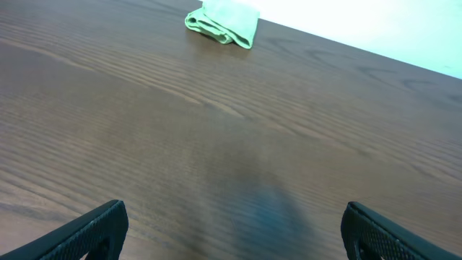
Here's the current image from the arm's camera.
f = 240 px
[request] How far must the arm move sideways so the gripper is aligned with the light green cloth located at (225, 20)?
[reply] left by 14 millimetres
[request] what depth is the light green cloth at
[reply] 434 millimetres
[request] Homework: in the wrist camera image, how far above or below the gripper axis is the light green cloth?
[reply] up by 64 millimetres
